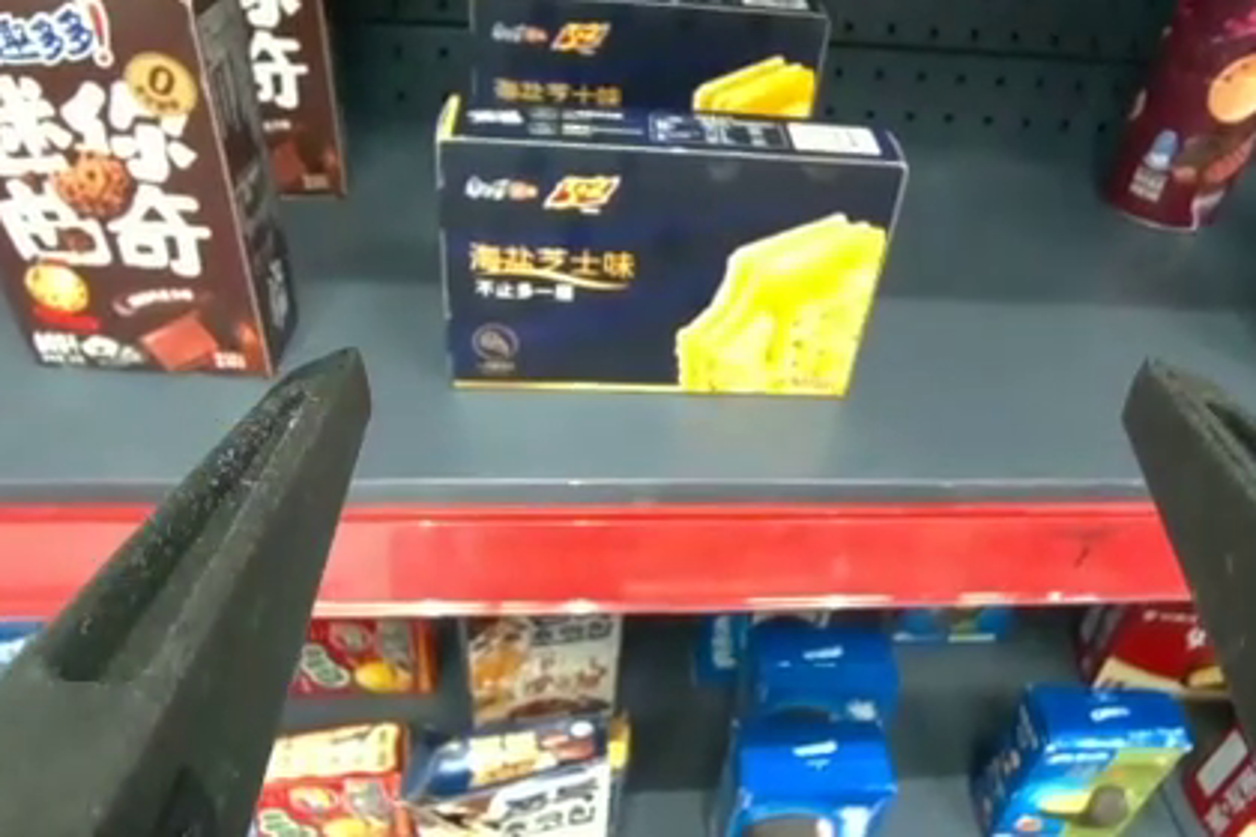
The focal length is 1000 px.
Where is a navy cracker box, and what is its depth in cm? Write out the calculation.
Pixel: (665, 237)
Opposite edges: (440, 241), (879, 266)
Size in the image = sqrt((879 - 440)^2 + (266 - 241)^2) = 440 px
Real size ≈ 15.9 cm
Depth = focal length * real size / size in the image = 1000 * 15.9 / 440 = 36.1 cm
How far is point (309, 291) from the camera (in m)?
0.427
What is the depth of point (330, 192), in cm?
48.2
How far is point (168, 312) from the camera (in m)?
0.359
